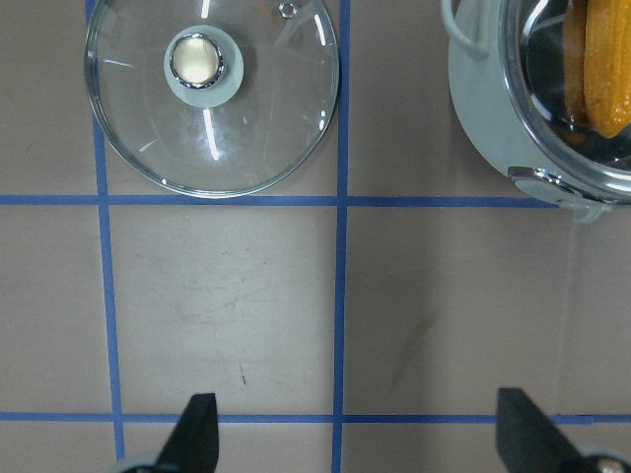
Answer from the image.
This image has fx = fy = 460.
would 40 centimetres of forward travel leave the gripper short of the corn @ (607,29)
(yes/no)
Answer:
no
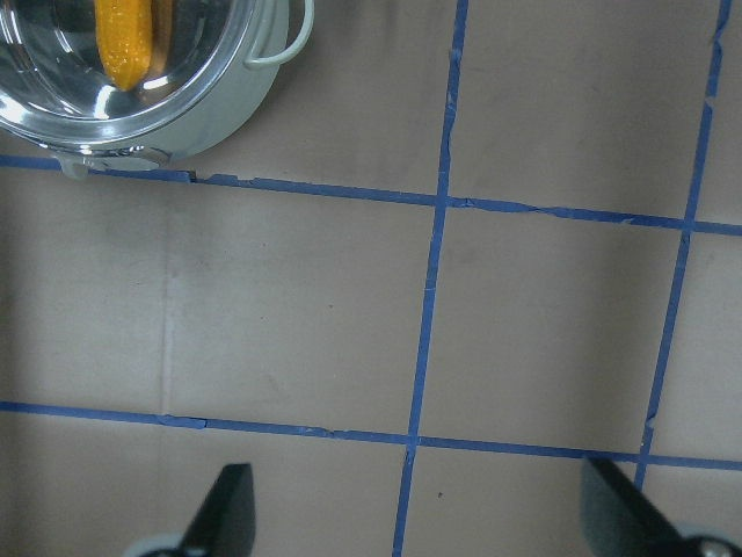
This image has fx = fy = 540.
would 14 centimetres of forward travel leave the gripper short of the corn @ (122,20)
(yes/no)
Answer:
yes
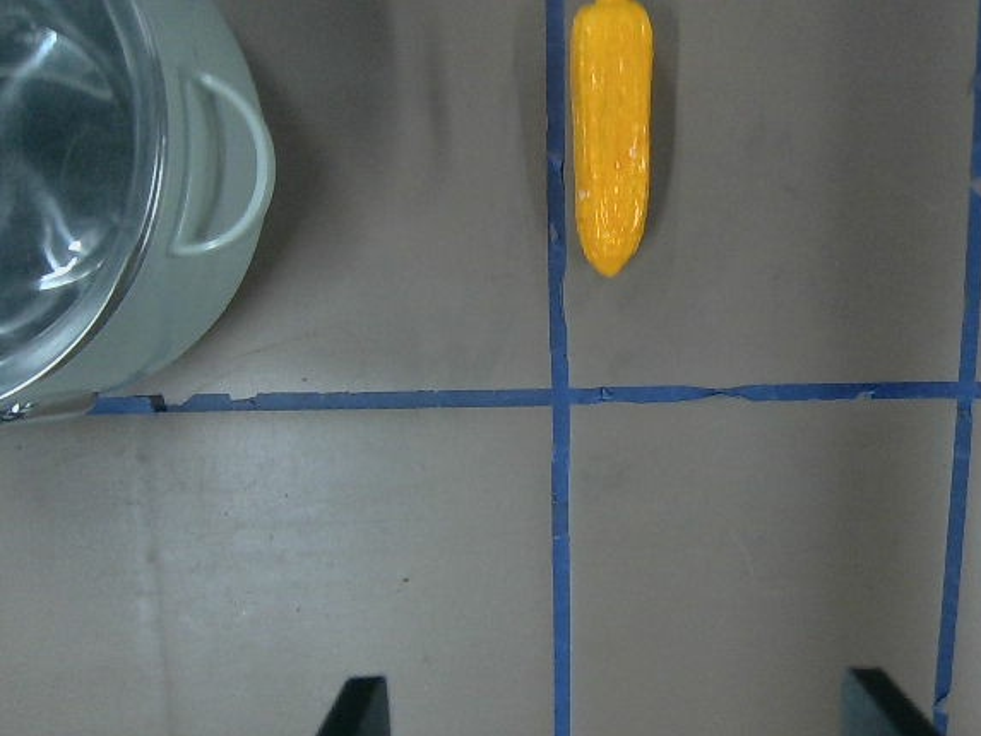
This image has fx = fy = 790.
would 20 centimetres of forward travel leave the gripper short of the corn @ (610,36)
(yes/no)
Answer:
yes
